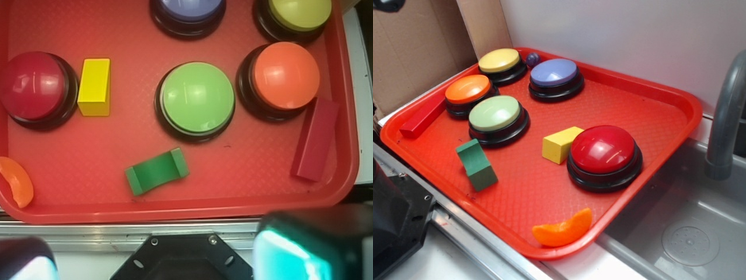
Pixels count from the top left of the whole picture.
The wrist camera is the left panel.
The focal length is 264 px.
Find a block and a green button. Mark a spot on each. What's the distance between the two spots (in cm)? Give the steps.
Block: pixel (155, 171), depth ~ 27.9 cm
Green button: pixel (197, 98), depth ~ 26.3 cm
Offset across the image ~ 8.5 cm
Depth offset = 27.9 - 26.3 = 1.6 cm
Total distance = sqrt(offset across the image**2 + depth offset**2) = sqrt(8.5**2 + 1.6**2) = 8.6 cm
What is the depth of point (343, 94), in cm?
28.8
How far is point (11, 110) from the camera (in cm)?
26.8
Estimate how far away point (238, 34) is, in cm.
30.3
